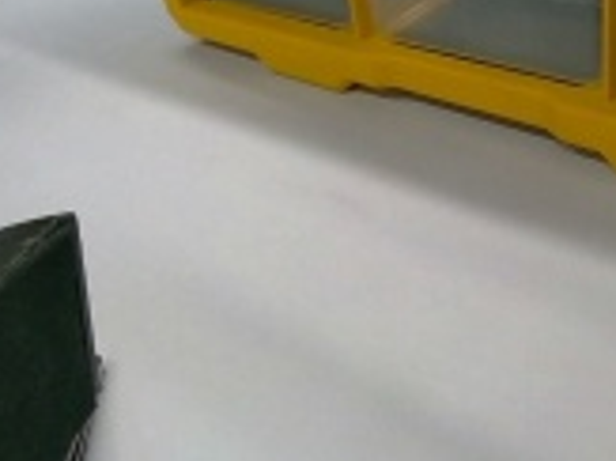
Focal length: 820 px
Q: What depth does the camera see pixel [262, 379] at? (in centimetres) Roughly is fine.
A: 24 centimetres
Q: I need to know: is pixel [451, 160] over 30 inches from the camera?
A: Nope
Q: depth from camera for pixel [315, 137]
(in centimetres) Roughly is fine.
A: 34 centimetres
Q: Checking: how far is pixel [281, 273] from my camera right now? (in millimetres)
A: 280 millimetres
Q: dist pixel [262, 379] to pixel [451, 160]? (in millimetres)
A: 116 millimetres
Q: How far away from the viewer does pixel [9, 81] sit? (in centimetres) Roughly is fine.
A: 47 centimetres
